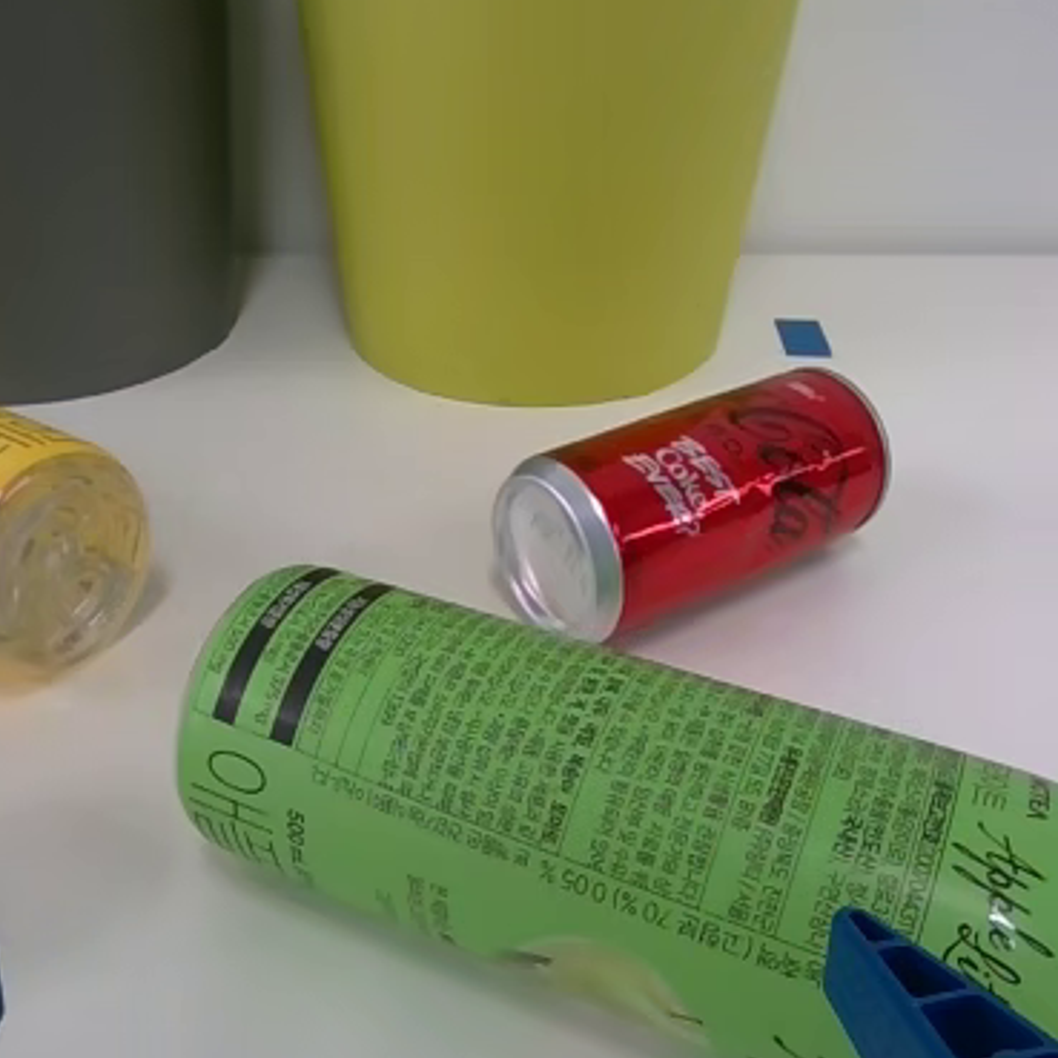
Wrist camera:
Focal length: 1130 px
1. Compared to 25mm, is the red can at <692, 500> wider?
Yes
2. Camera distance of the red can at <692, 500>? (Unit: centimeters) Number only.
28.7
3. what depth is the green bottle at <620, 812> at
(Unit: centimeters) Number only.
18.3
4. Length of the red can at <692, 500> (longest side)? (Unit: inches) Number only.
4.6
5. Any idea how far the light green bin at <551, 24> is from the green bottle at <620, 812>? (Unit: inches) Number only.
10.1
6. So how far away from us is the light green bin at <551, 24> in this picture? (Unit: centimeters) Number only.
33.2
